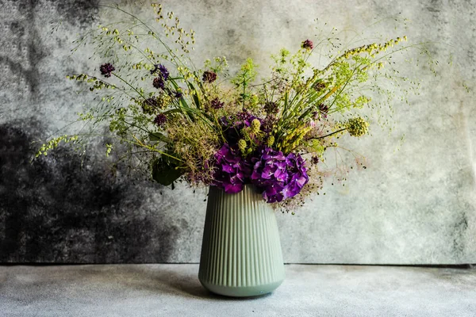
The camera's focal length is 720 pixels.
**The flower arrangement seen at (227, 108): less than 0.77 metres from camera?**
No.

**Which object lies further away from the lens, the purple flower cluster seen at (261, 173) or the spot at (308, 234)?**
The spot at (308, 234).

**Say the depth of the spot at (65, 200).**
Approx. 1.62 metres.

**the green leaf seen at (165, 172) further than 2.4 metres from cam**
No.

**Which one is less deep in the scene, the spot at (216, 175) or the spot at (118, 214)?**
The spot at (216, 175).

